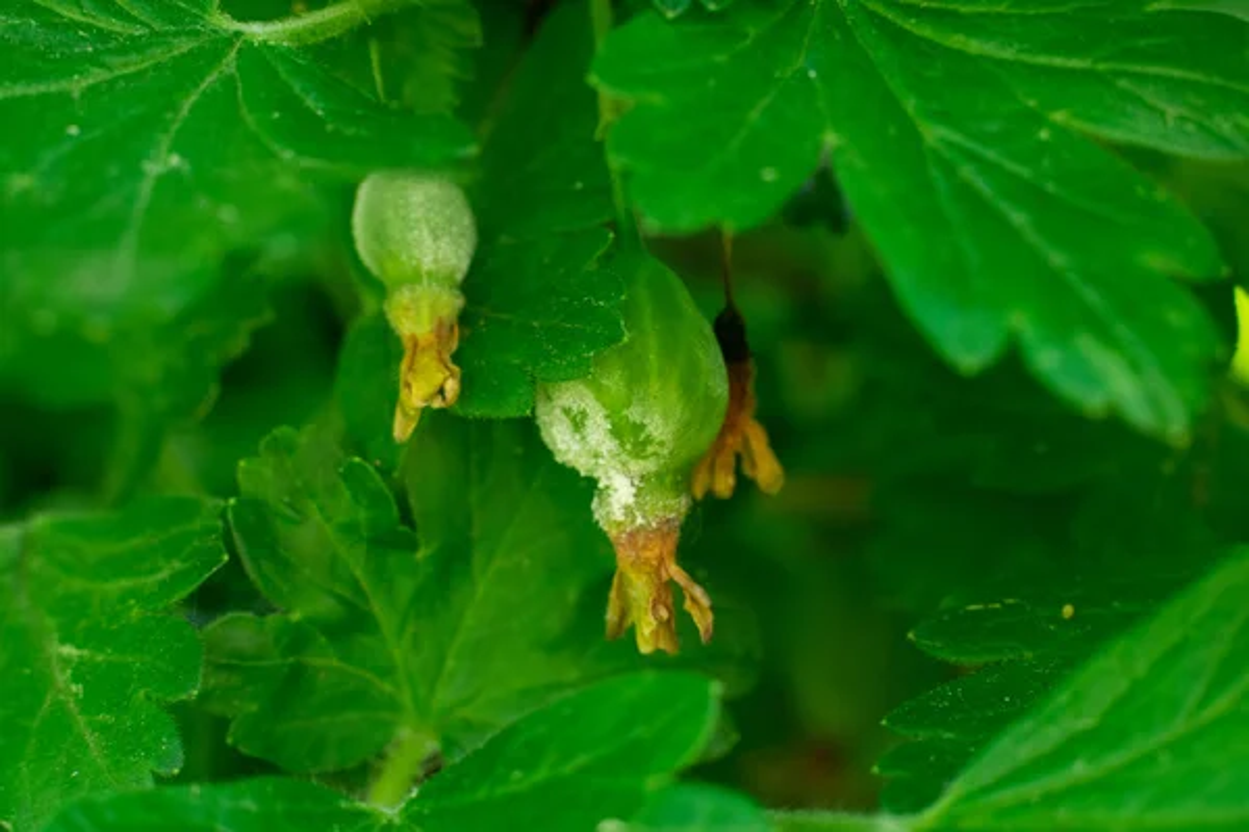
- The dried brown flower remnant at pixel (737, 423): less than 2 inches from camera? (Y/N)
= N
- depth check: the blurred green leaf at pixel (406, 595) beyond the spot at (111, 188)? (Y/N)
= Y
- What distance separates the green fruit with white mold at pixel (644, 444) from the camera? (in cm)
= 12.2
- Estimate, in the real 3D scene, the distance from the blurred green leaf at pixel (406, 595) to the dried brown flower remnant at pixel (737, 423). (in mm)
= 20
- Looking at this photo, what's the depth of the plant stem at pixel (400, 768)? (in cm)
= 13.7
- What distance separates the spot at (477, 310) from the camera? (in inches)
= 5.0
